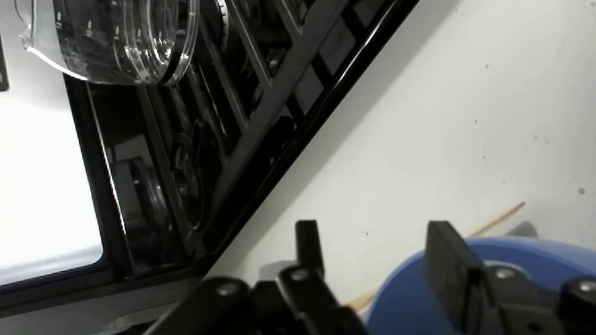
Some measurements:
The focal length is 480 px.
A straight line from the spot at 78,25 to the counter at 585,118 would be 392 mm long.
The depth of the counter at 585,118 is 217 mm.
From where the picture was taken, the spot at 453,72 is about 272 mm away.
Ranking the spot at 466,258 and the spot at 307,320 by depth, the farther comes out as the spot at 466,258.
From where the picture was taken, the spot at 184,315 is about 105 mm away.
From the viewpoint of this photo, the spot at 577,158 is 221 mm away.
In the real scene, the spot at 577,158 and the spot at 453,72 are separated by 81 mm, point to point.
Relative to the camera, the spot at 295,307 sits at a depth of 107 mm.
